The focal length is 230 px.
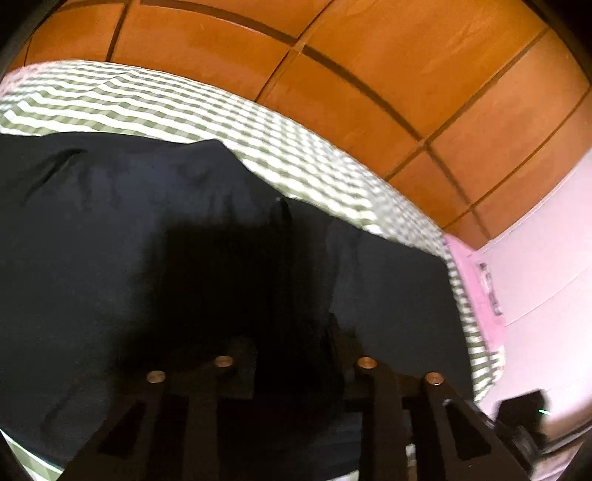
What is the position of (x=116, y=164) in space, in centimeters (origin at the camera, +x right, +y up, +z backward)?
(-14.1, 7.0, -12.7)

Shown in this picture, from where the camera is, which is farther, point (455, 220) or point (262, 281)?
point (455, 220)

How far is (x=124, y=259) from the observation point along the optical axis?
0.11 meters

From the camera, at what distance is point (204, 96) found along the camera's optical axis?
267 mm

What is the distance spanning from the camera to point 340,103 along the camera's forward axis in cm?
37.4

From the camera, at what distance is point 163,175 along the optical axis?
0.473 feet

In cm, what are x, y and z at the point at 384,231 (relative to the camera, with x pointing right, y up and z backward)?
(13.9, 3.5, -33.4)

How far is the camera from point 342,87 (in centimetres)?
34.6

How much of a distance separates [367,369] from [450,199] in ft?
2.40

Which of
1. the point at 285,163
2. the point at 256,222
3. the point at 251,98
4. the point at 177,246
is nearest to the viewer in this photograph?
the point at 177,246

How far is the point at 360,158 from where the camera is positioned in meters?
0.49

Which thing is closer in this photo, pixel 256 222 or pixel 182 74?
pixel 256 222

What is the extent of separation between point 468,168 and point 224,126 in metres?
0.65

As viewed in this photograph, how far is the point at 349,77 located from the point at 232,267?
0.42 m

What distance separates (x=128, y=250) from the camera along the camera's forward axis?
0.365 ft

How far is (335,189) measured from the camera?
12.13 inches

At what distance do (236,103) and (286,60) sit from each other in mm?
129

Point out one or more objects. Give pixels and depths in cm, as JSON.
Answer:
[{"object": "dark navy pants", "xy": [155, 237], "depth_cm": 12.6}, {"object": "checked bed cover", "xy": [155, 104], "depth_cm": 19.9}, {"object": "pink pillow", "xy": [477, 292], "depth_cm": 47.3}]
